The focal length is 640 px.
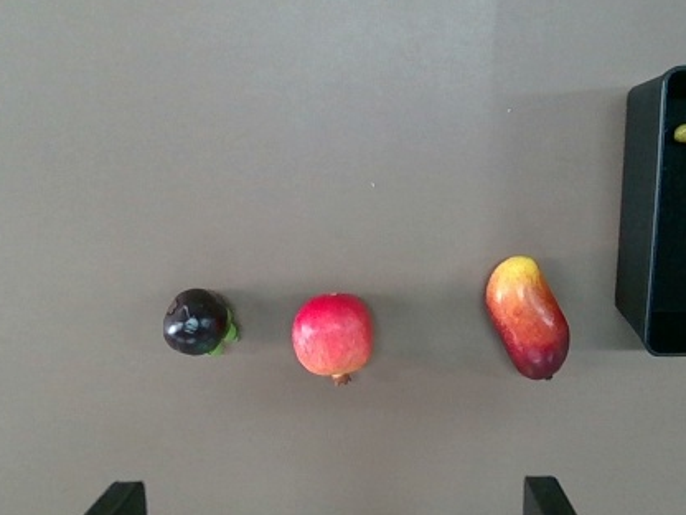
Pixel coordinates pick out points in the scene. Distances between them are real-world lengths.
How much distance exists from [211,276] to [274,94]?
18.8 cm

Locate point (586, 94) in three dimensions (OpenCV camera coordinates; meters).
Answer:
(0.229, -0.153, 0.586)

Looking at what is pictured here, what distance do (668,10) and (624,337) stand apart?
0.32m

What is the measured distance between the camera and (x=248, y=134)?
613mm

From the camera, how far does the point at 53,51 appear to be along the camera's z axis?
608 millimetres

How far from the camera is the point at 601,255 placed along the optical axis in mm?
617

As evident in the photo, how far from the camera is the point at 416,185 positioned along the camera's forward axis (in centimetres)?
61.3

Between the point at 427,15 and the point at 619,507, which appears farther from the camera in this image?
the point at 619,507

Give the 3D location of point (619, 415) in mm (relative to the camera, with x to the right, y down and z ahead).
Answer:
(288, 164, 649)

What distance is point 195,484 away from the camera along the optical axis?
2.277 feet

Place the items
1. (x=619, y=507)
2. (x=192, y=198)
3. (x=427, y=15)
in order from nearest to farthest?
(x=427, y=15) < (x=192, y=198) < (x=619, y=507)

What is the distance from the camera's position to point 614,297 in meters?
0.62

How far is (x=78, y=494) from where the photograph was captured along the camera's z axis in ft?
2.31

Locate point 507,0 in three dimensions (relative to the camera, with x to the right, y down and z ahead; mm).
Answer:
(150, -235, 573)

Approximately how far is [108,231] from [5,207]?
0.337ft

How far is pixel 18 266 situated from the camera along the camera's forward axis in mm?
655

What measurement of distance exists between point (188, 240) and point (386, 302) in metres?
0.20

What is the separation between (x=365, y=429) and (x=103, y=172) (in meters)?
0.37

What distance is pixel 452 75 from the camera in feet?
1.94

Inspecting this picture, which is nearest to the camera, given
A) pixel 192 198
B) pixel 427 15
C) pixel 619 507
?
pixel 427 15

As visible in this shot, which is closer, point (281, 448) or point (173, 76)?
point (173, 76)

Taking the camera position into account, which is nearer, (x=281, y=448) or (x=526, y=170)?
(x=526, y=170)

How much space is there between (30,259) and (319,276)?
11.36 inches
